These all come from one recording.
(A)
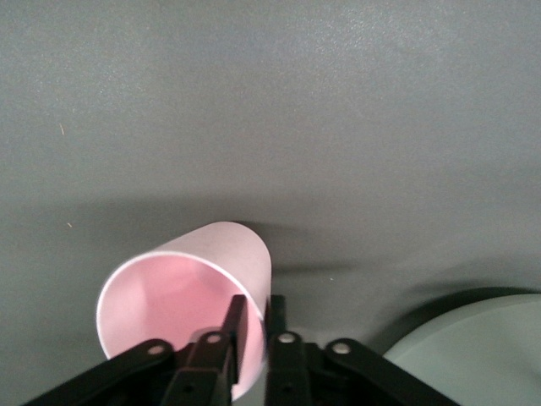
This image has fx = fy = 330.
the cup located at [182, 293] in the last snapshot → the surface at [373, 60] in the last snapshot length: 178 millimetres
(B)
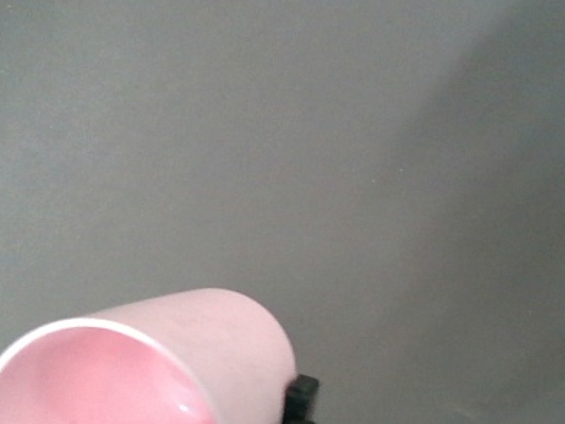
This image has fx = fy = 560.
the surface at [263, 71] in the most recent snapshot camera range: 498 millimetres
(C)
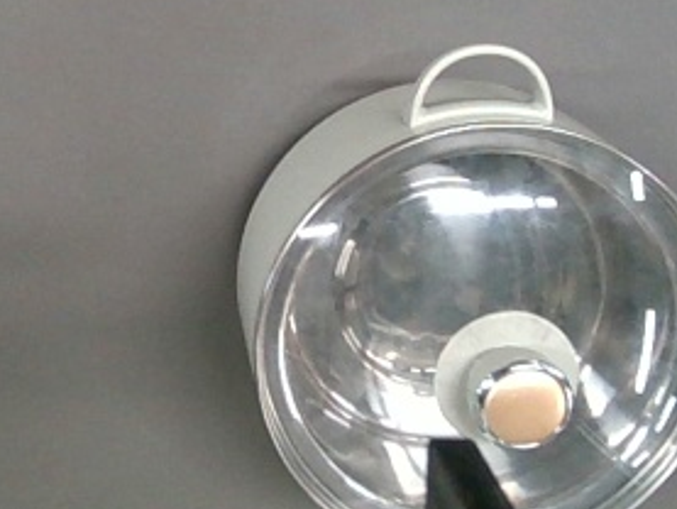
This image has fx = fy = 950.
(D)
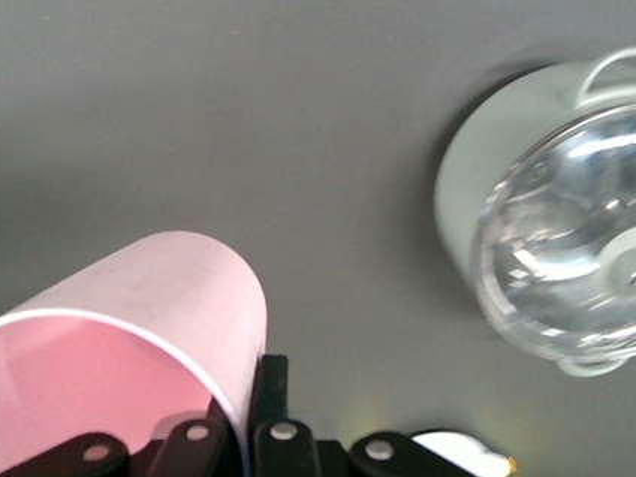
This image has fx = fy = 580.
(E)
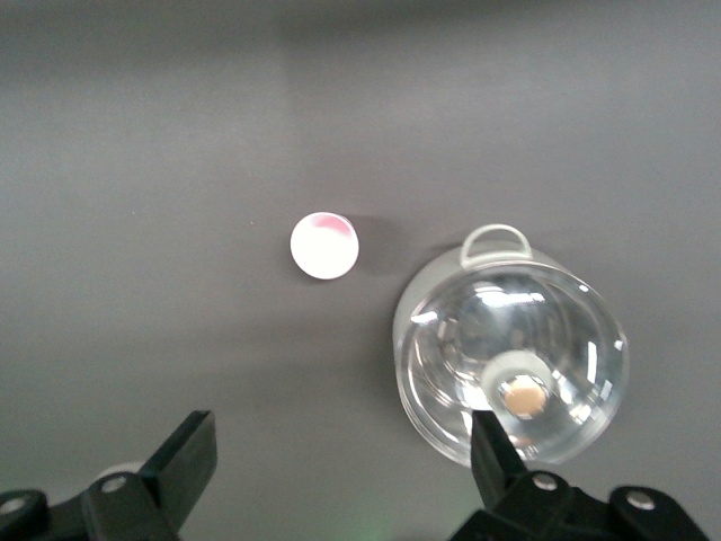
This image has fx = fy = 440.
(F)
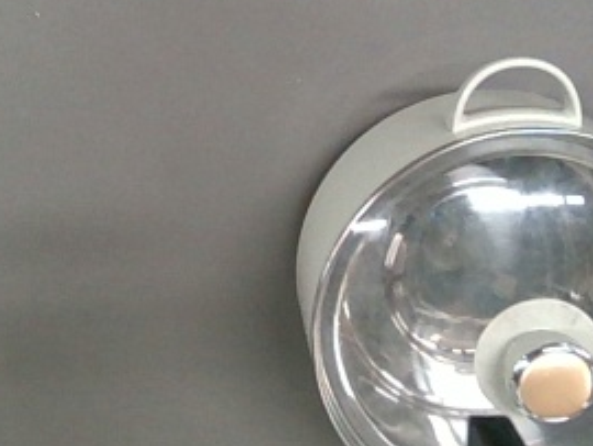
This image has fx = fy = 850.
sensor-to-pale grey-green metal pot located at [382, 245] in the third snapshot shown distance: 595 millimetres
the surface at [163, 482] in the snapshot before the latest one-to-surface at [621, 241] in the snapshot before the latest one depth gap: 439 millimetres
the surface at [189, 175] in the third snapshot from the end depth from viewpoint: 562 millimetres
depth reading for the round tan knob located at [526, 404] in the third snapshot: 453 millimetres
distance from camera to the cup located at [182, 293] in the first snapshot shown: 196 millimetres
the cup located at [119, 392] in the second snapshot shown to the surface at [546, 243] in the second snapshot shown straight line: 481 millimetres
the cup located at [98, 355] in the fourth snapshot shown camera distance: 191 millimetres
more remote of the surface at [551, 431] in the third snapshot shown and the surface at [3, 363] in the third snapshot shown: the surface at [3, 363] in the third snapshot shown
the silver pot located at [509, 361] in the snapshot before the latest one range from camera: 424 millimetres
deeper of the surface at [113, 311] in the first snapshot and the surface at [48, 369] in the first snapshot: the surface at [48, 369] in the first snapshot
